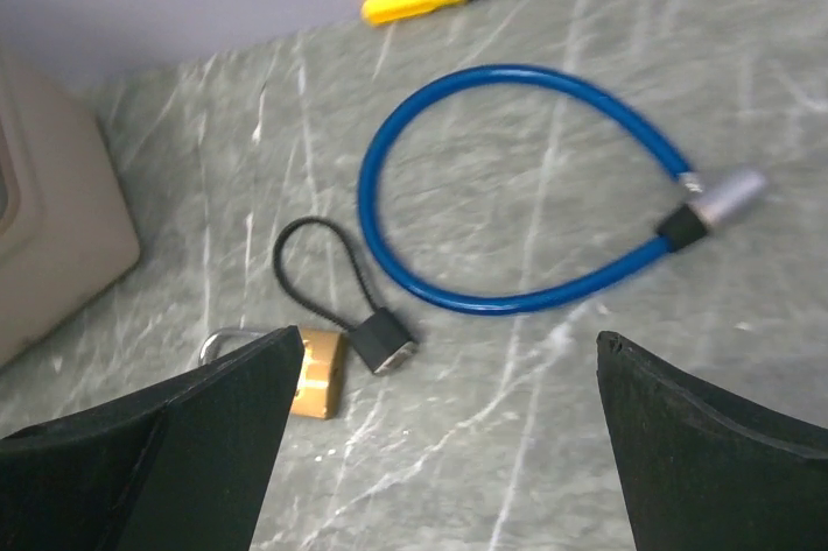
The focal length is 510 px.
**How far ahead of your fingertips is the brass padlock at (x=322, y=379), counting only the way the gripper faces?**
3.1 in

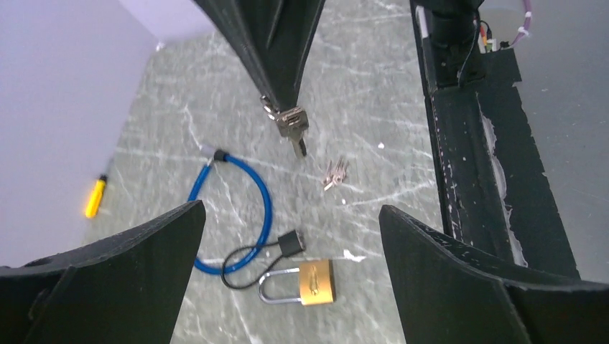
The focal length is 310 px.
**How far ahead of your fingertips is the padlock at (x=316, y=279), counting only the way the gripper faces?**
3.0 in

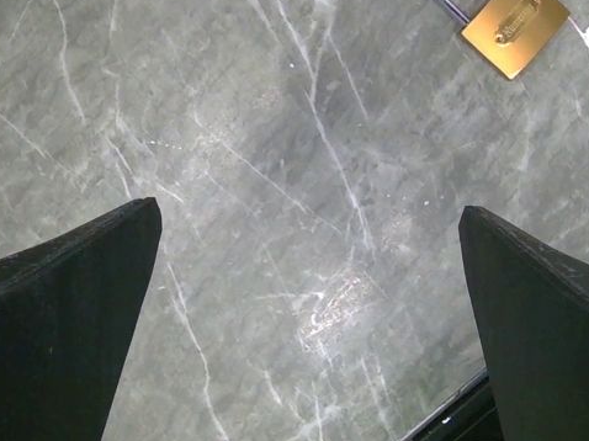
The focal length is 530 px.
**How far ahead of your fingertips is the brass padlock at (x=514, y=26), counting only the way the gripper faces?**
7.5 in

